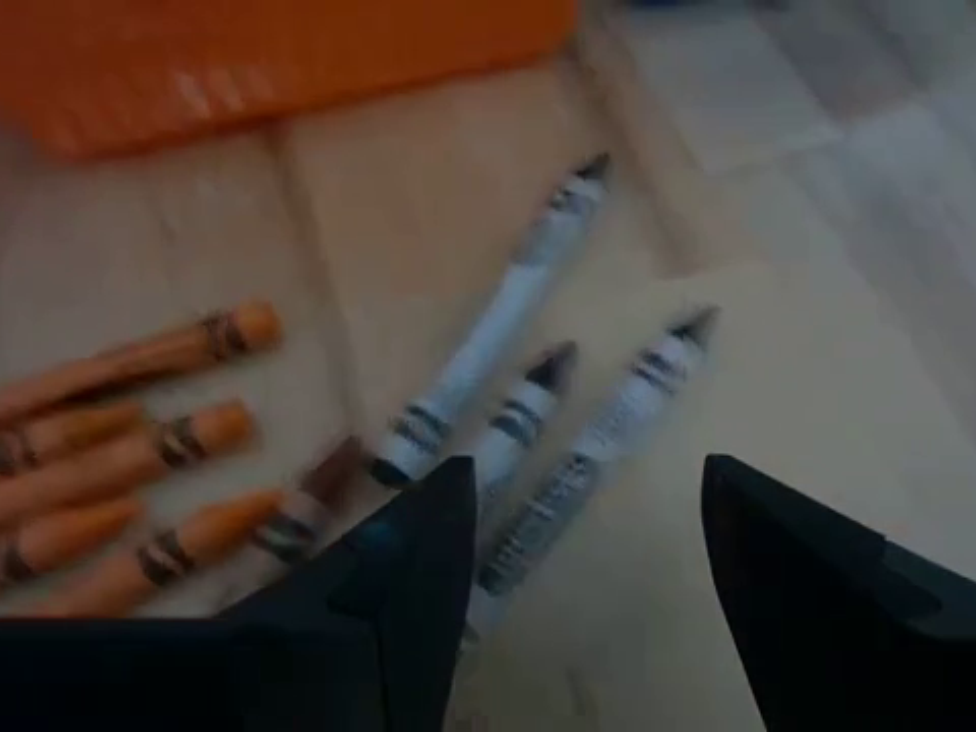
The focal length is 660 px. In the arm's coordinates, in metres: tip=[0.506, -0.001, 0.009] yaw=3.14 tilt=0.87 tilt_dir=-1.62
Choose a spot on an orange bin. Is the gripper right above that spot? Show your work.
Orange bin: at (279, 72)
Spot straight below the gripper: (581, 504)
Gap right in the picture: about -0.065 m
Gap up in the picture: about 0.090 m
Picture right, in the arm's axes = (cos(yaw), sin(yaw)) = (cos(3.14), sin(3.14)) = (-1.000, 0.002)
Picture up, in the arm's axes = (-sin(yaw), cos(yaw)) = (-0.002, -1.000)
Move = gap right * picture right + gap up * picture up = -0.065 * (-1.000, 0.002) + 0.090 * (-0.002, -1.000) = (0.065, -0.090) m
Target = tip + move = (0.506, -0.001) + (0.065, -0.090) = (0.571, -0.091) m
Length of the move = sqrt(0.065^2 + (-0.090)^2) = 0.111 m
Lined up (within 0.02 m)? 0.111 >= 0.02, so no
